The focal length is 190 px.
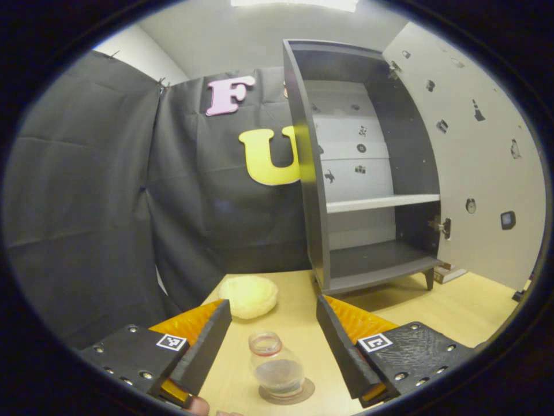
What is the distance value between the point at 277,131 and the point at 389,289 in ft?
3.01

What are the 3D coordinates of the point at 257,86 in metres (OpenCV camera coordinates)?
(-0.110, -0.796, 0.848)

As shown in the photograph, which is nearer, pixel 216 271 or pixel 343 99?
pixel 343 99

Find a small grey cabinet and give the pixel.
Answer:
(310, 173)

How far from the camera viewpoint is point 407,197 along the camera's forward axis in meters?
0.38

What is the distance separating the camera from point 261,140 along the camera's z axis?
82.7 centimetres

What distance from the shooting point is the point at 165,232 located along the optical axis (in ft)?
2.56

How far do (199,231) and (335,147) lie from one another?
73.2 cm

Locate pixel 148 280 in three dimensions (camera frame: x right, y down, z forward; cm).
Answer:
(-60.6, 38.5, 65.2)

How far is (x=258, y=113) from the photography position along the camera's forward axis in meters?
0.84

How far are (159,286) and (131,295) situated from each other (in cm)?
19.4

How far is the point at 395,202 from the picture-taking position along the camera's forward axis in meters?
0.38

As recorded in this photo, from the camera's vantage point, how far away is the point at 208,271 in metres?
0.83

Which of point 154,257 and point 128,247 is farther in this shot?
point 154,257

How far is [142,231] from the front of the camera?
2.260 ft

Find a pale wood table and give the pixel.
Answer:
(460, 306)

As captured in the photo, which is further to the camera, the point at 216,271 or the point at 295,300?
the point at 216,271

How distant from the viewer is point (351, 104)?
0.65 m

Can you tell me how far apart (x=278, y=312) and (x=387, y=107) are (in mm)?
945
